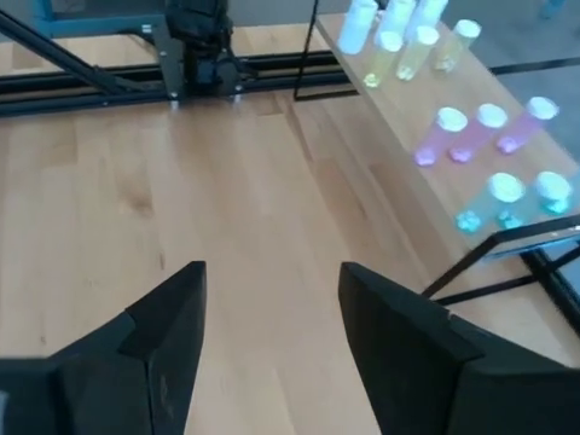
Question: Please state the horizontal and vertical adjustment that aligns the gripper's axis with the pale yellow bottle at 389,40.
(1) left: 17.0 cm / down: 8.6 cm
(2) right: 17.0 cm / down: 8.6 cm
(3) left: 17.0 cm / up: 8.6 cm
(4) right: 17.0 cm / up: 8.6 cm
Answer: (4) right: 17.0 cm / up: 8.6 cm

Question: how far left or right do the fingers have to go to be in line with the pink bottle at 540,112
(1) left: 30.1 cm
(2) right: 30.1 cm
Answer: (2) right: 30.1 cm

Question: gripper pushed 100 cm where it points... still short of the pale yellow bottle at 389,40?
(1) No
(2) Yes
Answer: (1) No

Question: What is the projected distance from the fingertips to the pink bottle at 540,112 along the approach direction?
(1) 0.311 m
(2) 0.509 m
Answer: (1) 0.311 m

